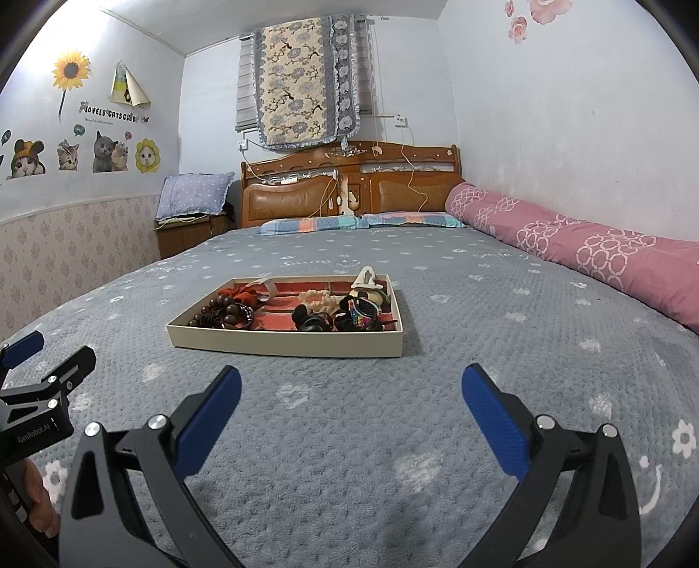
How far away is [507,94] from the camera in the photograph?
102.8 centimetres

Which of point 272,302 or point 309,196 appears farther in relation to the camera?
point 309,196

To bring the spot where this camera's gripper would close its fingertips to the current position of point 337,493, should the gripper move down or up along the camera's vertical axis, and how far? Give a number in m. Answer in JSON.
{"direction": "down", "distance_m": 0.103}

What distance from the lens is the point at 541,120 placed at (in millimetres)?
833

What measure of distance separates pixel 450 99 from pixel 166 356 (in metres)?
2.501

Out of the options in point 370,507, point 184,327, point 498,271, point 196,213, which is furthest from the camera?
point 196,213

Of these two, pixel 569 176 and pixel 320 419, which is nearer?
pixel 320 419

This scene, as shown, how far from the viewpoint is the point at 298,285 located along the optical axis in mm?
538

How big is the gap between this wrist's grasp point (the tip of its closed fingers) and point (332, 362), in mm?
188

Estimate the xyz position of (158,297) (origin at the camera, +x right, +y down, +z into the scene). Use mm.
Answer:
(-472, 26, 542)

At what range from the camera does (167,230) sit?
1.783 meters

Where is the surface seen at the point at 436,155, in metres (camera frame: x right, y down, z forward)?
(0.695, -1.066, 1.921)

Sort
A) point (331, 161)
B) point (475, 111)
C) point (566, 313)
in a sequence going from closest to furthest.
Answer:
point (566, 313), point (475, 111), point (331, 161)

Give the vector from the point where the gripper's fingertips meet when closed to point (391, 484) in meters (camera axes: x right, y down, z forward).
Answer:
(0.027, 0.099, 0.018)

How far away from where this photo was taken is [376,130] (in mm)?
1908

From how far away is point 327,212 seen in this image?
1931 mm

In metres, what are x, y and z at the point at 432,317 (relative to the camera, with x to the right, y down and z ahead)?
(0.126, 0.047, 0.399)

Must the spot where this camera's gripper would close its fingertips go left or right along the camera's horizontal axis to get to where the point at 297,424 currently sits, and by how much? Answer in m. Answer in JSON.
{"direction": "left", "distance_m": 0.048}

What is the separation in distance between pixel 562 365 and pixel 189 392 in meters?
0.428

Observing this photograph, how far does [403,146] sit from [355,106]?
49.6cm

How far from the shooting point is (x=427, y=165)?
6.395 feet

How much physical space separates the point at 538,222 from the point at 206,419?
44.70 inches

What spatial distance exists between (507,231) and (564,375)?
37.53 inches

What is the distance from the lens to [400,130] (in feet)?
6.227

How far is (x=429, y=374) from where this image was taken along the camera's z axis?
27.2cm

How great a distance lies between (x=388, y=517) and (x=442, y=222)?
1.620m

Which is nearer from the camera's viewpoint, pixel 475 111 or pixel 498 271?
pixel 498 271
